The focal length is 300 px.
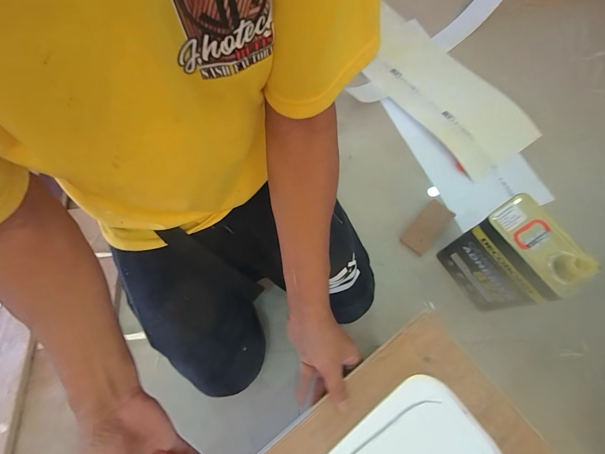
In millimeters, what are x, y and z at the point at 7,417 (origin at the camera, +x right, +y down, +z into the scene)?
(-589, 382, 608)

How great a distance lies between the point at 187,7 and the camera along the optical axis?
0.181 meters

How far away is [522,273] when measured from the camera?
0.465 meters

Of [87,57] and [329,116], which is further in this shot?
[329,116]

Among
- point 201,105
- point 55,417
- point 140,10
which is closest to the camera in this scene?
point 140,10

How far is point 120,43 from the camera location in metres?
0.180

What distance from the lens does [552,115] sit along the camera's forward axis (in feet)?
3.591

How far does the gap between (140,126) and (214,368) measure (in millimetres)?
425

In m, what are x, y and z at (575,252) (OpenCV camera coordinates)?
(0.413, 0.039, 0.440)

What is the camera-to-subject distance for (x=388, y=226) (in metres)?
0.720

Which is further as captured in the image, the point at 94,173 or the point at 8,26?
the point at 94,173

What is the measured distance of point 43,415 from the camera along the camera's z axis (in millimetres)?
612

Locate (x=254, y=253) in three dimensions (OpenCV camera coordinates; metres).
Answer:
(-0.080, 0.045, 0.504)

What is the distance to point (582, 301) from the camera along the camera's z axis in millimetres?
979

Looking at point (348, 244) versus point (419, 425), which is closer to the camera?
point (419, 425)

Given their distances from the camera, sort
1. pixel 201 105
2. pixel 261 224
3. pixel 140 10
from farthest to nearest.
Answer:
pixel 261 224 → pixel 201 105 → pixel 140 10

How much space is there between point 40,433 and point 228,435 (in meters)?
0.371

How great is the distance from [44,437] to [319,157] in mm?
785

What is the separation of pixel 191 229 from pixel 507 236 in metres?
0.484

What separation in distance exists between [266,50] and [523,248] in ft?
1.509

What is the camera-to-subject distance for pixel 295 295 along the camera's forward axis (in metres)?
0.359

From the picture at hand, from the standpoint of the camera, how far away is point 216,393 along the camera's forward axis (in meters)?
0.526

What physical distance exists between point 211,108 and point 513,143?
808 mm
